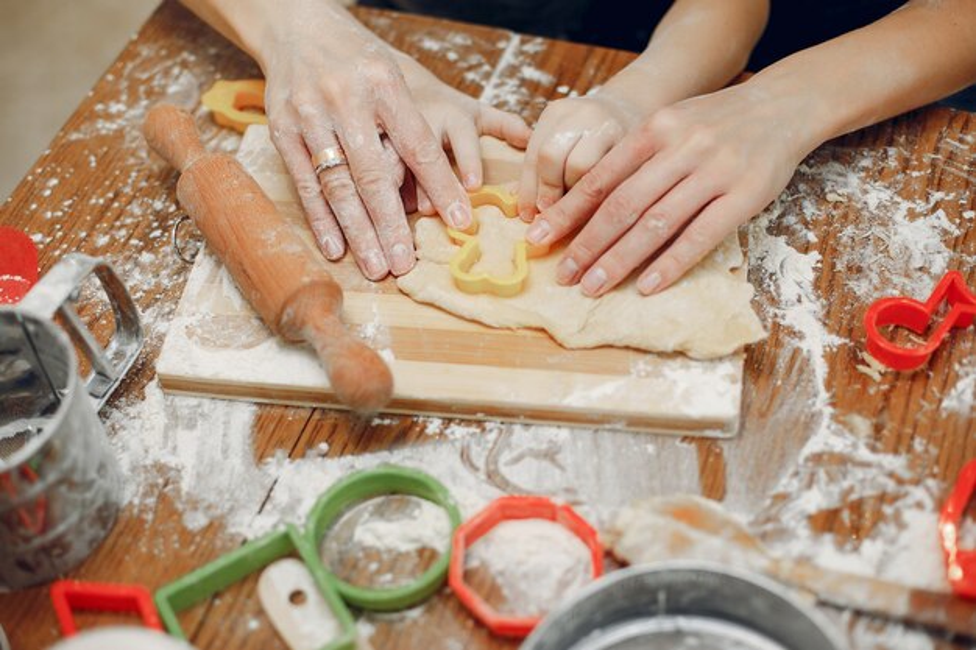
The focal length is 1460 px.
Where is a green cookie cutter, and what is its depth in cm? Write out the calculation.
Location: (370, 491)
Endpoints: (370, 469), (395, 610)
Size in pixels = √((395 - 370)² + (610 - 469)²) = 143 px
Physical size ≈ 7.8 cm
Distance = focal length × physical size / size in pixels = 1460 × 7.8 / 143 = 79.6 cm
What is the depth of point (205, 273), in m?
0.912
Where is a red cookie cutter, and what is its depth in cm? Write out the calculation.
Location: (490, 522)
Endpoints: (462, 602), (568, 505)
Size in pixels = √((568 - 462)² + (602 - 505)²) = 144 px
Physical size ≈ 7.7 cm
Distance = focal length × physical size / size in pixels = 1460 × 7.7 / 144 = 78.1 cm
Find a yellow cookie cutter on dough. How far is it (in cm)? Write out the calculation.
Location: (476, 250)
Endpoints: (488, 292), (491, 186)
Size in pixels = √((491 - 488)² + (292 - 186)²) = 106 px
Physical size ≈ 6.5 cm
Distance = focal length × physical size / size in pixels = 1460 × 6.5 / 106 = 89.5 cm
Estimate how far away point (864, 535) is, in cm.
78.7
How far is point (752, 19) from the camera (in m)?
1.024
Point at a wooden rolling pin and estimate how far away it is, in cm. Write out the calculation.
Location: (268, 257)
Endpoints: (153, 108), (381, 404)
Size in pixels = √((381 - 153)² + (404 - 108)²) = 374 px
Physical size ≈ 21.9 cm
Distance = focal length × physical size / size in pixels = 1460 × 21.9 / 374 = 85.5 cm
